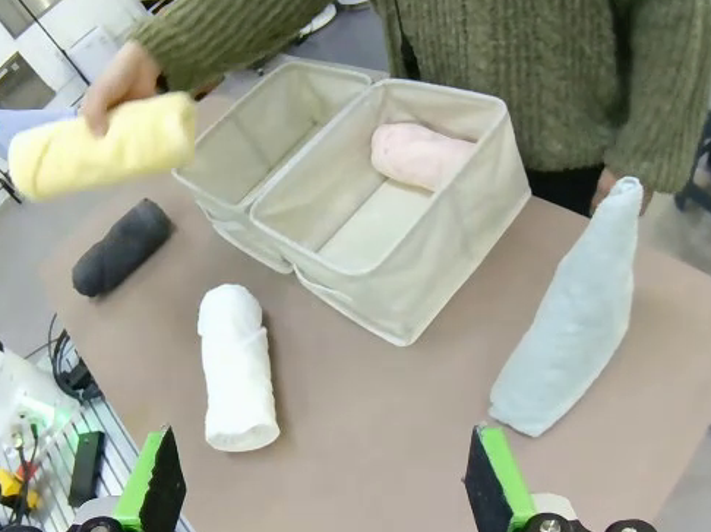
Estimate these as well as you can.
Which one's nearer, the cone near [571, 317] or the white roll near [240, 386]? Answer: the cone
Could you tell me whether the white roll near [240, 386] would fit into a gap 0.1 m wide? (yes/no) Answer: yes
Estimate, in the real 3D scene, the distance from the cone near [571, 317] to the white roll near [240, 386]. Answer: about 0.357 m
